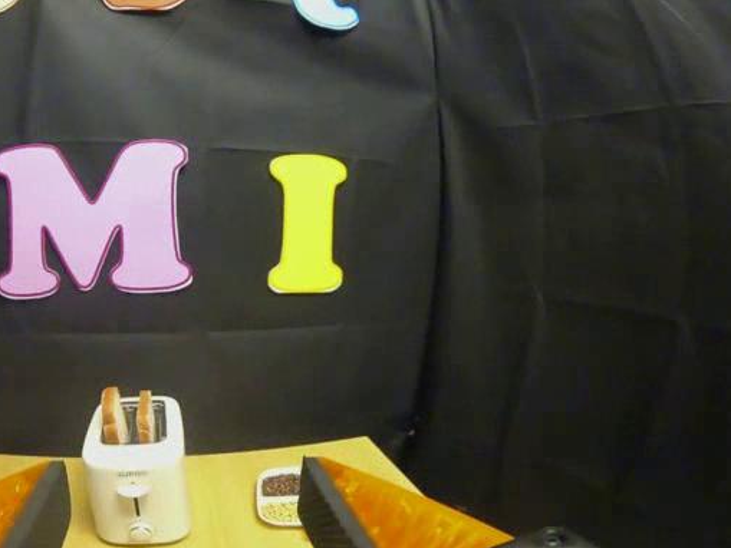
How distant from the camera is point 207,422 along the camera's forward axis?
2.704 feet

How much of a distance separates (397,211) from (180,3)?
0.664 meters

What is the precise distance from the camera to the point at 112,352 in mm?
723

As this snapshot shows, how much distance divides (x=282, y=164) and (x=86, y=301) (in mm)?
466

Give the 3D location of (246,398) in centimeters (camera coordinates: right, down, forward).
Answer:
(-22.0, 27.8, 86.4)

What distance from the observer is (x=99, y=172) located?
694 mm

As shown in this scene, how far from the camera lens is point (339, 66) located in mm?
916

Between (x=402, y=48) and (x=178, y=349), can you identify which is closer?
(x=178, y=349)

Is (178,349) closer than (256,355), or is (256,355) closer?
(178,349)

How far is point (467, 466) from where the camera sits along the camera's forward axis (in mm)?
990

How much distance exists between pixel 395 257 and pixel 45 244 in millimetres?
698

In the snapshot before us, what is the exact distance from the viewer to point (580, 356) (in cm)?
81.1

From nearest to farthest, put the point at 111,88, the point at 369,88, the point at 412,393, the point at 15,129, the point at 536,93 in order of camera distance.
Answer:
the point at 15,129 < the point at 111,88 < the point at 536,93 < the point at 369,88 < the point at 412,393

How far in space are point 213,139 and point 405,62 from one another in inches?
20.41

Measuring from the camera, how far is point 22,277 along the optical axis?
633 mm

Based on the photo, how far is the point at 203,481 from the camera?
638 millimetres

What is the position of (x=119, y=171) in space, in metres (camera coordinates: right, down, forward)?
(-0.409, -0.210, 0.711)

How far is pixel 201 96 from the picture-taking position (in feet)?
2.551

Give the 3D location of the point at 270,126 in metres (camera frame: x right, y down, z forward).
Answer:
(-0.165, -0.323, 0.849)

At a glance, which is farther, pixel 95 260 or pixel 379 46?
pixel 379 46

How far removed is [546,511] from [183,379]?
811mm

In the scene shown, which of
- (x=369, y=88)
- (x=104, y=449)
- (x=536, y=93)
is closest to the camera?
(x=104, y=449)

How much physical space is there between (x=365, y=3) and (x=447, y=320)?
0.850 meters
